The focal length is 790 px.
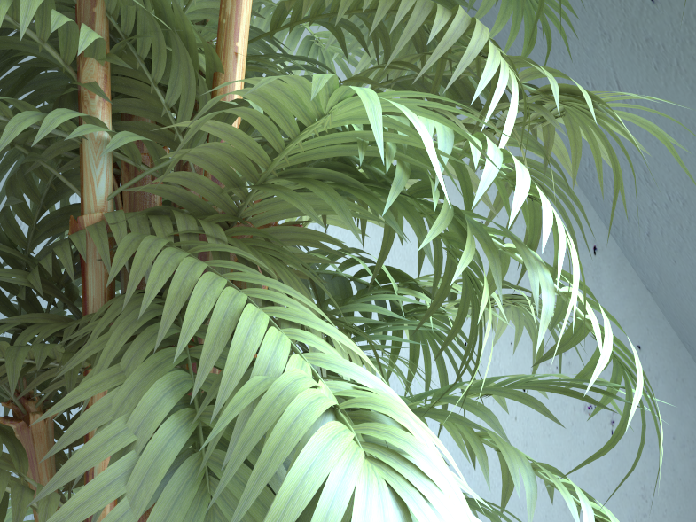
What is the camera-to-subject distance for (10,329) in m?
0.57

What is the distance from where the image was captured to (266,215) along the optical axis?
0.58 m

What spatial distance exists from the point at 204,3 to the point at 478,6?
1.26 meters

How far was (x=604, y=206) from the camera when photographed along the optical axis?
186cm

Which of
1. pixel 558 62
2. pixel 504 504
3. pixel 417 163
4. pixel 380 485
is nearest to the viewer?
pixel 380 485

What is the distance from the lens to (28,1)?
0.47 m

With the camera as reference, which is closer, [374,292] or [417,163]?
[417,163]

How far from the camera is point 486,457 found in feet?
2.01

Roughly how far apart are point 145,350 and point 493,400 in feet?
4.87

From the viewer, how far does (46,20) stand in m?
0.53

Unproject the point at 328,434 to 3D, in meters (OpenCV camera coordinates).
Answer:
(-0.01, 0.07, 0.32)

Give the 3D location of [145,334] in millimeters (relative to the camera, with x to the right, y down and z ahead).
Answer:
(-111, 40, 426)

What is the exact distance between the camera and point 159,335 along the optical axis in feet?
1.32

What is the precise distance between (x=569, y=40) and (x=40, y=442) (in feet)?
4.39

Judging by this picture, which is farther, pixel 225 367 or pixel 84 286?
pixel 84 286

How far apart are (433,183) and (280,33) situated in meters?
0.59

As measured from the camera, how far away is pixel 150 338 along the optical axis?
1.39ft

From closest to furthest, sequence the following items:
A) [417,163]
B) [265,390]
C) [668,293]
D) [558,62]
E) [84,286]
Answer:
[265,390], [417,163], [84,286], [558,62], [668,293]

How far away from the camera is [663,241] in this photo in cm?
175

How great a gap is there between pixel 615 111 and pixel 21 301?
1.76ft

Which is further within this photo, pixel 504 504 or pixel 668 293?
pixel 668 293

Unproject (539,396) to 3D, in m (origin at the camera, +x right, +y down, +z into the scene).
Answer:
(0.44, 0.31, 1.83)

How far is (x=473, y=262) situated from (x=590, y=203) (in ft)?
4.81
